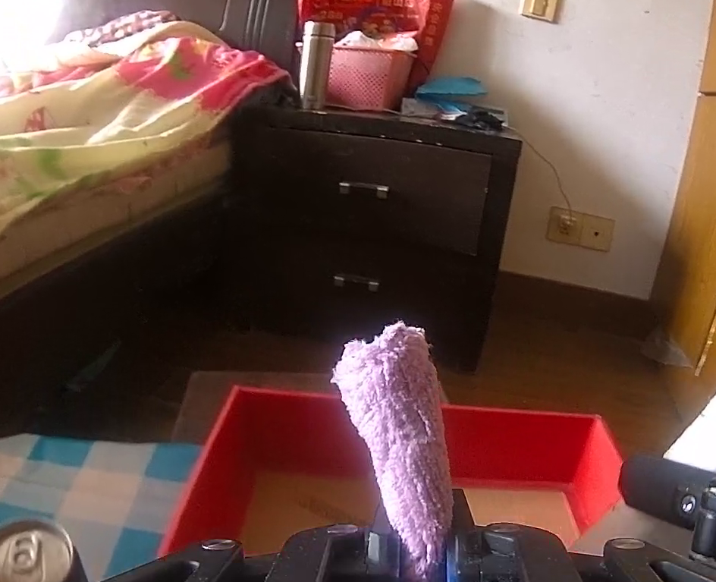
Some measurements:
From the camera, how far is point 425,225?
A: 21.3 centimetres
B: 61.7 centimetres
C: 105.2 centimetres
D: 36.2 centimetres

C

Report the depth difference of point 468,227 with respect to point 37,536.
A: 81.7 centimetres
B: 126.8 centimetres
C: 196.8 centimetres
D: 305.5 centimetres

A

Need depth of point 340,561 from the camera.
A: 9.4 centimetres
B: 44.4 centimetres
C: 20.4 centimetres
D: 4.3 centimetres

A

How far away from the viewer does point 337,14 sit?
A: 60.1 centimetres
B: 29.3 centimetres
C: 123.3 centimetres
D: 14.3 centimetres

C

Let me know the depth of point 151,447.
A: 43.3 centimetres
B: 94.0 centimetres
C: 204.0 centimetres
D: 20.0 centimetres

A

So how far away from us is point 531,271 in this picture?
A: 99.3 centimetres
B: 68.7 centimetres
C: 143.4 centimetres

C

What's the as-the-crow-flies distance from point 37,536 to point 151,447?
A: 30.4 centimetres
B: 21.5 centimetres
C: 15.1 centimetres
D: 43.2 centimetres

B

